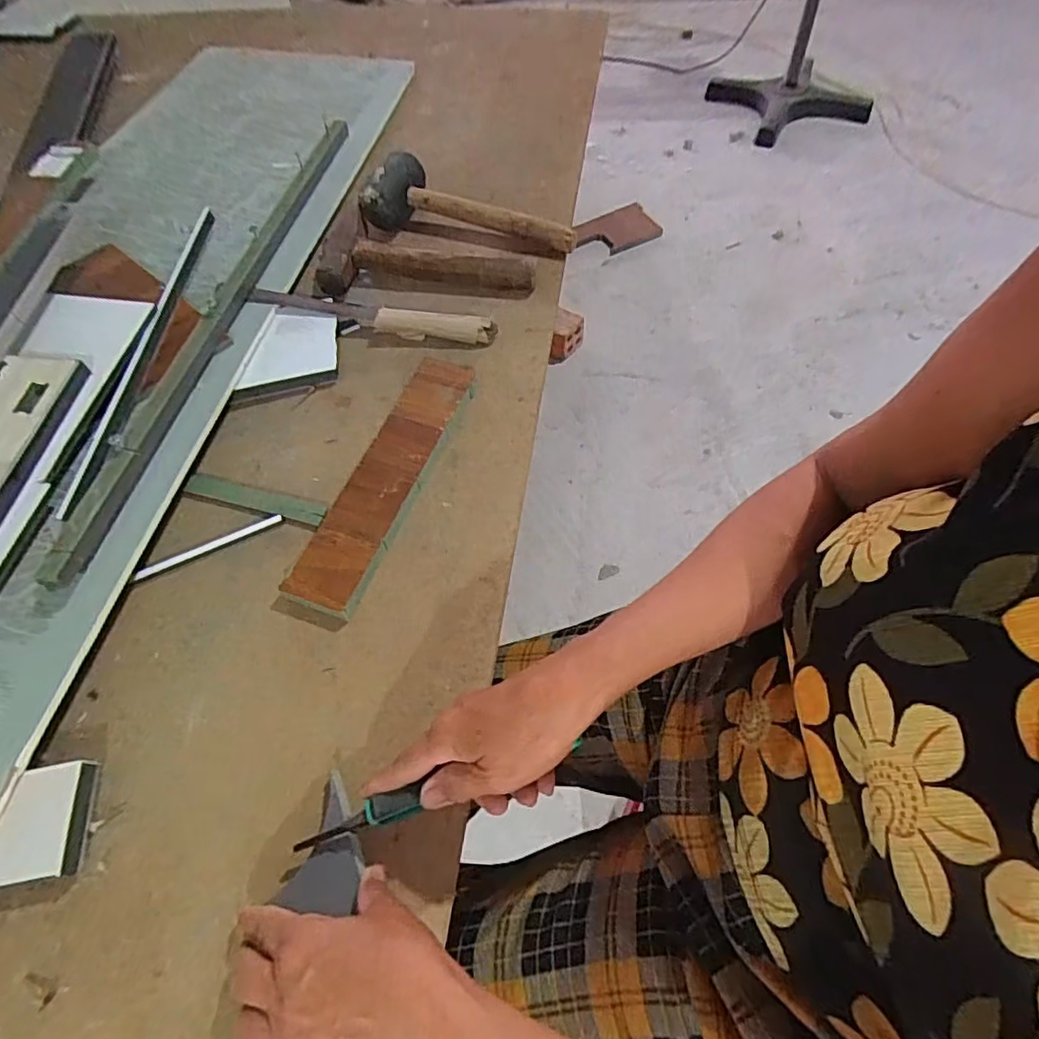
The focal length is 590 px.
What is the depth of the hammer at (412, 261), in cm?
65.2
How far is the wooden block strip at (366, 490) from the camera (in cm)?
53.0
